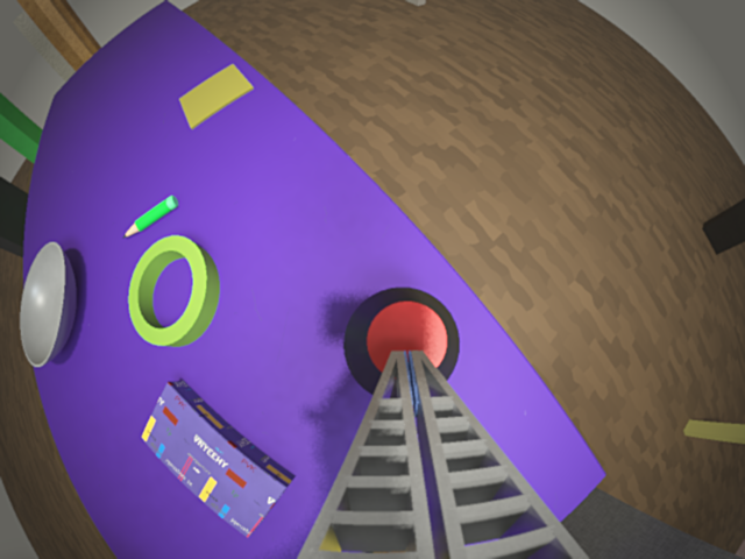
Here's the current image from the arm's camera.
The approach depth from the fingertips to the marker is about 7.5 inches.
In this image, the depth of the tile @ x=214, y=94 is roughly 12.7 inches.
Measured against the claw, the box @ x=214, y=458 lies left.
